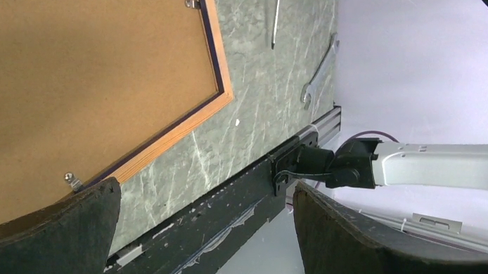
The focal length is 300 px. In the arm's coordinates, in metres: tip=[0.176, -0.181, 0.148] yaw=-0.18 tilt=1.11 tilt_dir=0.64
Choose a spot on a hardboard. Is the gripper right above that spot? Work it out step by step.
Hardboard: at (69, 75)
Going straight down, the gripper lands at: (66, 152)
Offset right in the image ≈ 0.004 m
Offset up in the image ≈ 0.057 m
Image right, in the arm's axes = (cos(yaw), sin(yaw)) = (cos(-0.18), sin(-0.18)) = (0.984, -0.179)
Image up, in the arm's axes = (-sin(yaw), cos(yaw)) = (0.179, 0.984)
Move = offset right × image right + offset up × image up = 0.004 × (0.984, -0.179) + 0.057 × (0.179, 0.984) = (0.014, 0.055) m
Goal = tip + move = (0.176, -0.181) + (0.014, 0.055) = (0.190, -0.126) m
Distance to move = √(0.014² + 0.055²) = 0.057 m
Lined up (within 0.02 m)? 0.057 ≥ 0.02, so no
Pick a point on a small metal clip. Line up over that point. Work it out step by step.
Small metal clip: at (191, 3)
Going straight down, the gripper lands at: (66, 152)
Offset right in the image ≈ 0.132 m
Offset up in the image ≈ 0.134 m
Image right, in the arm's axes = (cos(yaw), sin(yaw)) = (cos(-0.18), sin(-0.18)) = (0.984, -0.179)
Image up, in the arm's axes = (-sin(yaw), cos(yaw)) = (0.179, 0.984)
Move = offset right × image right + offset up × image up = 0.132 × (0.984, -0.179) + 0.134 × (0.179, 0.984) = (0.154, 0.108) m
Goal = tip + move = (0.176, -0.181) + (0.154, 0.108) = (0.330, -0.073) m
Distance to move = √(0.154² + 0.108²) = 0.188 m
Already lined up (within 0.02 m)? 0.188 ≥ 0.02, so no
